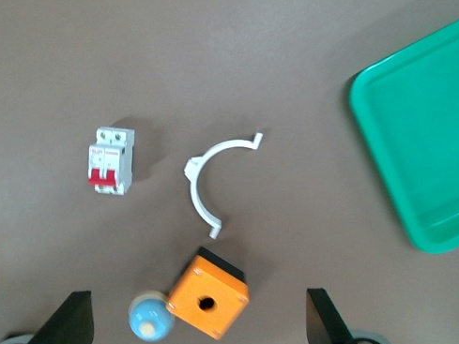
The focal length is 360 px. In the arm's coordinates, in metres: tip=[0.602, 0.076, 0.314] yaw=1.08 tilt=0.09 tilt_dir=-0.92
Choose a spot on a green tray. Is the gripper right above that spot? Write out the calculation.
Green tray: at (437, 107)
Going straight down, the gripper lands at: (222, 161)
Error right in the image ≈ 0.273 m
Error up in the image ≈ 0.068 m
Image right, in the arm's axes = (cos(yaw), sin(yaw)) = (cos(1.08), sin(1.08)) = (0.471, 0.882)
Image up, in the arm's axes = (-sin(yaw), cos(yaw)) = (-0.882, 0.471)
Move = error right * image right + error up * image up = 0.273 * (0.471, 0.882) + 0.068 * (-0.882, 0.471) = (0.069, 0.273) m
New position = tip + move = (0.602, 0.076) + (0.069, 0.273) = (0.671, 0.349) m
Length of the move = sqrt(0.069^2 + 0.273^2) = 0.282 m
Lined up (within 0.02 m)? 0.282 >= 0.02, so no
